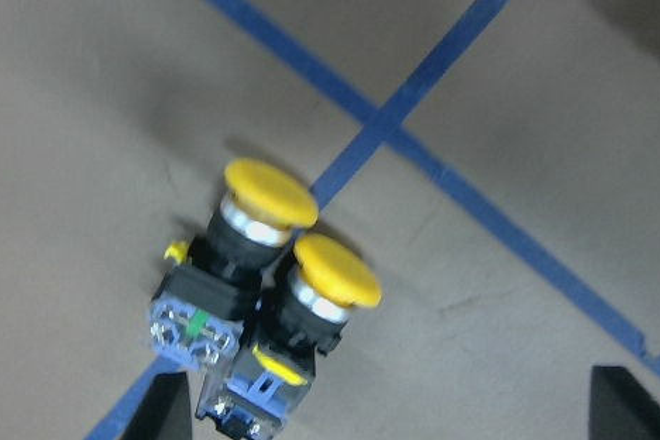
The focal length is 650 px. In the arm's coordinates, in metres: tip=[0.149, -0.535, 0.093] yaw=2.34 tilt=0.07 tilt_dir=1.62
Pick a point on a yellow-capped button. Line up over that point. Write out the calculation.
Yellow-capped button: at (332, 270)
Where the gripper would land: (355, 263)
Error right in the image: about -0.009 m
Error up in the image: about 0.002 m
Image right, in the arm's axes = (cos(yaw), sin(yaw)) = (cos(2.34), sin(2.34)) = (-0.696, 0.718)
Image up, in the arm's axes = (-sin(yaw), cos(yaw)) = (-0.718, -0.696)
Move = error right * image right + error up * image up = -0.009 * (-0.696, 0.718) + 0.002 * (-0.718, -0.696) = (0.005, -0.008) m
New position = tip + move = (0.149, -0.535) + (0.005, -0.008) = (0.154, -0.543) m
Length of the move = sqrt(0.005^2 + (-0.008)^2) = 0.009 m
Lined up to begin with (within 0.02 m)? 0.009 < 0.02, so yes
